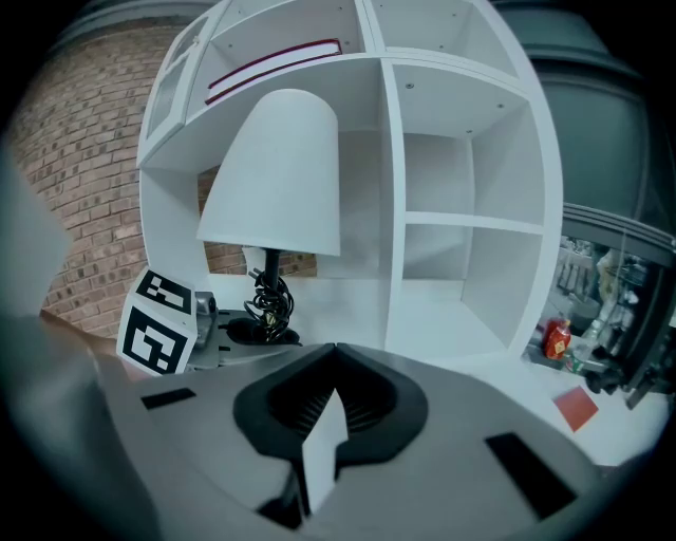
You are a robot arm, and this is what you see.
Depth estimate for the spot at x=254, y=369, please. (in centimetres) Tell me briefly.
From the lens, the spot at x=254, y=369 is about 6.7 cm away.

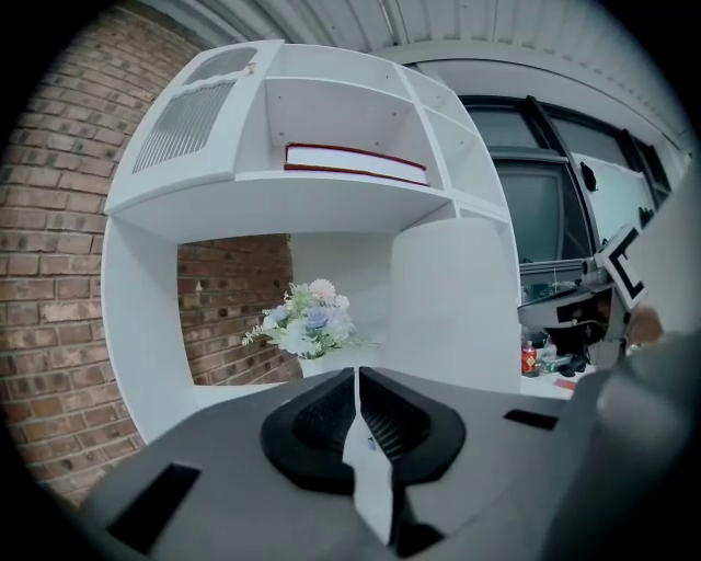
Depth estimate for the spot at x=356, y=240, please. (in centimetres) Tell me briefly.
From the lens, the spot at x=356, y=240 is about 86.2 cm away.

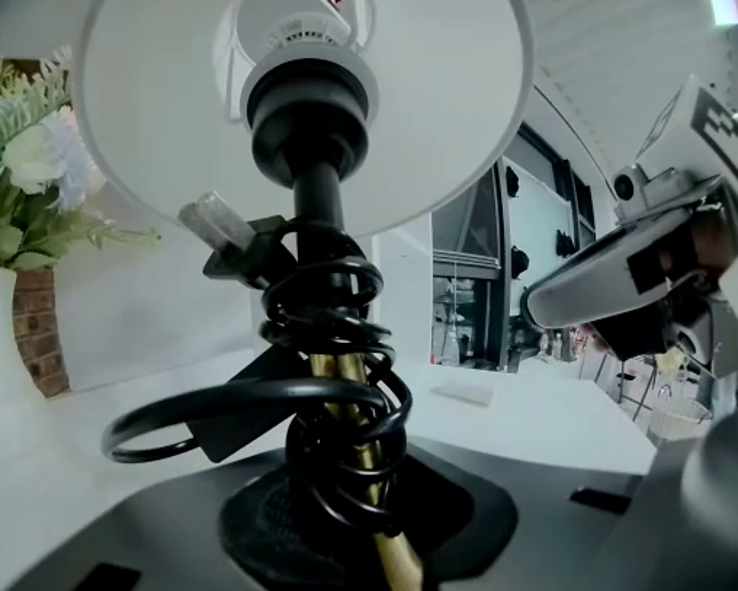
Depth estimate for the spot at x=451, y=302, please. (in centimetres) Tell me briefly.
From the lens, the spot at x=451, y=302 is about 136.6 cm away.

